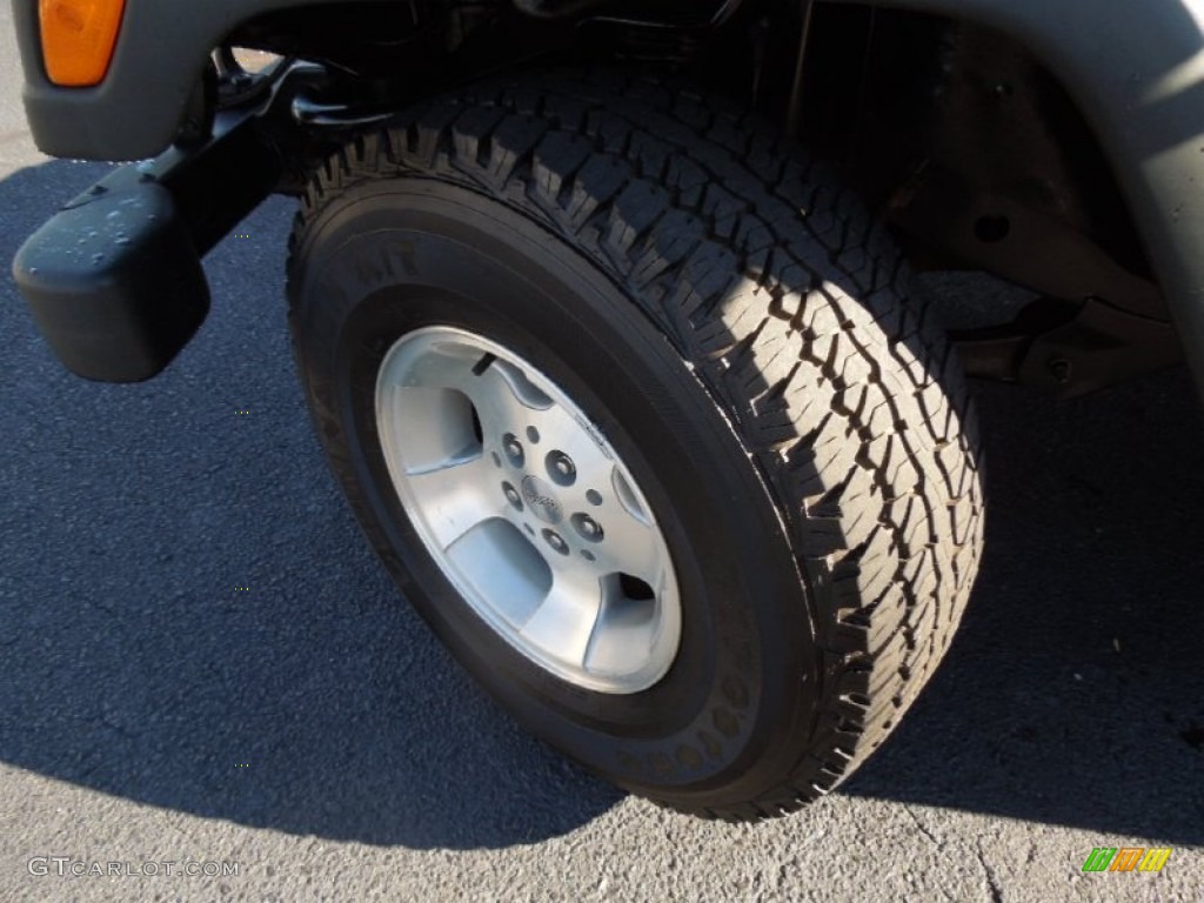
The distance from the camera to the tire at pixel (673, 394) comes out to 1.38 m.
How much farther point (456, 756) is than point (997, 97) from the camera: 0.35 m.
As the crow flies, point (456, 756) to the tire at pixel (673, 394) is 0.66 m.
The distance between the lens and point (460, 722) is 1.86 m.
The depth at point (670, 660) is 1.57 m.
